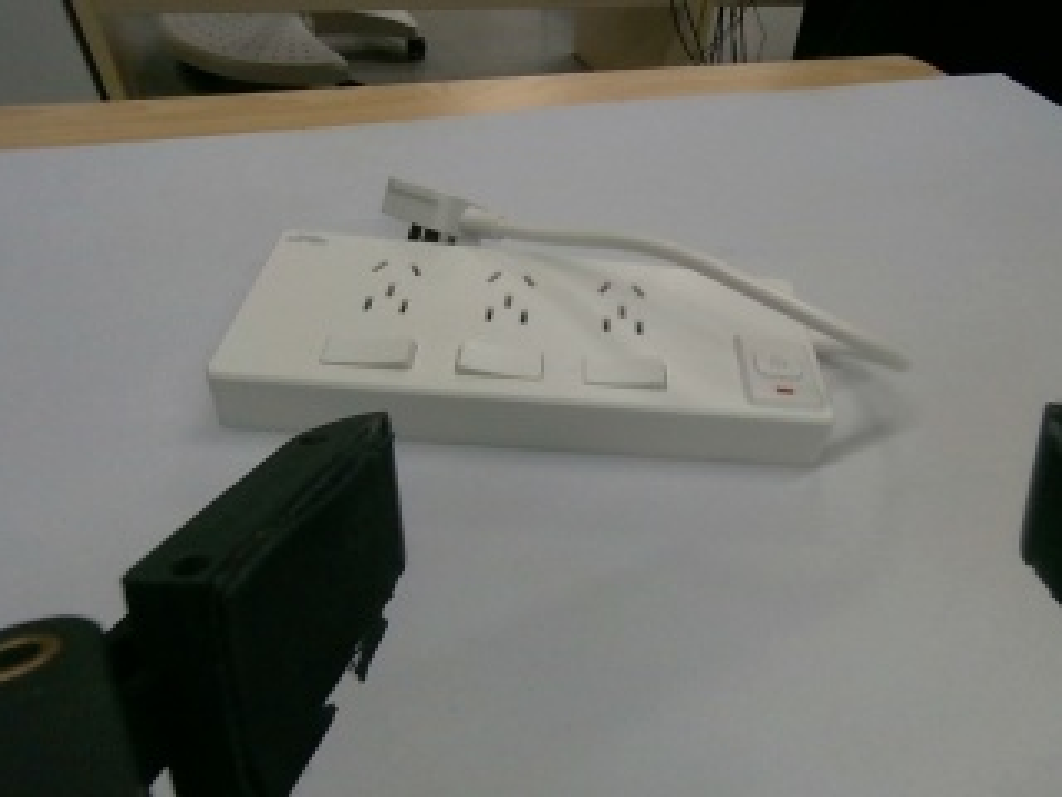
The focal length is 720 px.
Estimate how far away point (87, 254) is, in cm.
29.9
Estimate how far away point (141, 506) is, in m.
0.220
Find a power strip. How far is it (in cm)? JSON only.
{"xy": [512, 347], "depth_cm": 25.9}
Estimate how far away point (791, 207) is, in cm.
41.6
